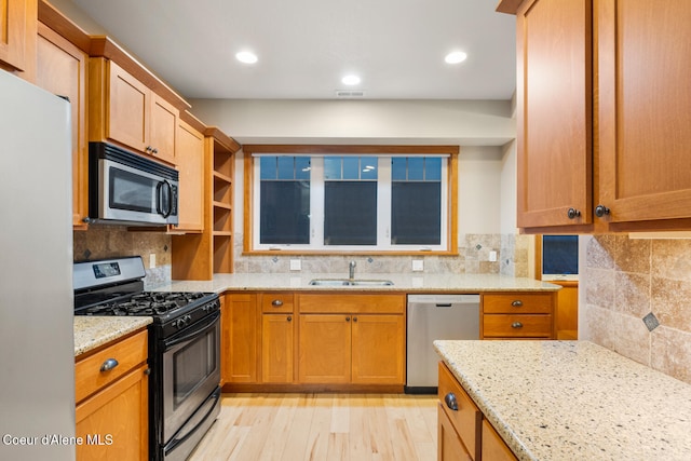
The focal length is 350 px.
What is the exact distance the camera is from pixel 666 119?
0.72 meters

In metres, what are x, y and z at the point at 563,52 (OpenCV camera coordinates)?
(0.65, -0.53, 1.04)

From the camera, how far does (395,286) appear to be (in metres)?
2.76

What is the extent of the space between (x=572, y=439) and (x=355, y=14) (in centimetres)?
219

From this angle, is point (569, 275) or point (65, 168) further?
point (569, 275)

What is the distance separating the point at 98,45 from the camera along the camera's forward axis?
5.34 feet

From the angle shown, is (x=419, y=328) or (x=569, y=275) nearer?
(x=419, y=328)

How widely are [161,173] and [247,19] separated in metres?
1.07

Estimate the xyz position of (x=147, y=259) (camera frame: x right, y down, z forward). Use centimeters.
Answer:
(-150, 22, 264)

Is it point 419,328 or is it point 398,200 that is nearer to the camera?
point 419,328

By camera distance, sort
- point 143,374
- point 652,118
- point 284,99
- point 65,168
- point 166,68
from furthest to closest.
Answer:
point 284,99, point 166,68, point 143,374, point 65,168, point 652,118

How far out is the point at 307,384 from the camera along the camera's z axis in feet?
9.07

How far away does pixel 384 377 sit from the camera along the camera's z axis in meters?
2.73

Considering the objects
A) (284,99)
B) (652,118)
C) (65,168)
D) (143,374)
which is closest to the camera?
(652,118)

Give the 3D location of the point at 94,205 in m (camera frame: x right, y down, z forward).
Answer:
(-1.17, -0.12, 1.62)

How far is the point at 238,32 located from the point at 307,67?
1.89 ft

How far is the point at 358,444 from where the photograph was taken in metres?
2.14

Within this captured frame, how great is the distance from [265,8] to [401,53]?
963 millimetres

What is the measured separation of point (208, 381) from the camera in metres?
2.23

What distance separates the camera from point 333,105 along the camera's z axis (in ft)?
10.4

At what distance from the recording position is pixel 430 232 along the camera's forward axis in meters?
3.56

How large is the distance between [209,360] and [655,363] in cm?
223

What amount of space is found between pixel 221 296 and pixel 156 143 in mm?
1181
